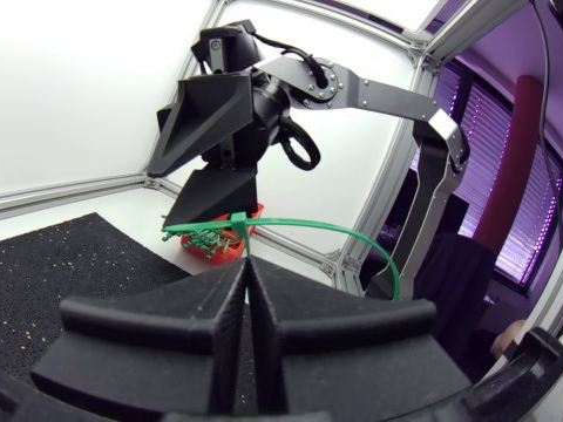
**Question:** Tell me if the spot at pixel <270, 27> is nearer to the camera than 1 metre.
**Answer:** Yes.

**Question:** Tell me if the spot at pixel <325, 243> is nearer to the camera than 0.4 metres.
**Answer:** No.

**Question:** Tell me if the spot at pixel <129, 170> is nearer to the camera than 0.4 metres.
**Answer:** No.

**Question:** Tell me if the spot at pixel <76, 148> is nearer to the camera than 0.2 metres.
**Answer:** No.

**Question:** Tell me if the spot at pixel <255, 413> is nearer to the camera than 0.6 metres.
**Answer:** Yes.

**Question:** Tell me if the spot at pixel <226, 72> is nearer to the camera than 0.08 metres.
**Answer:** No.

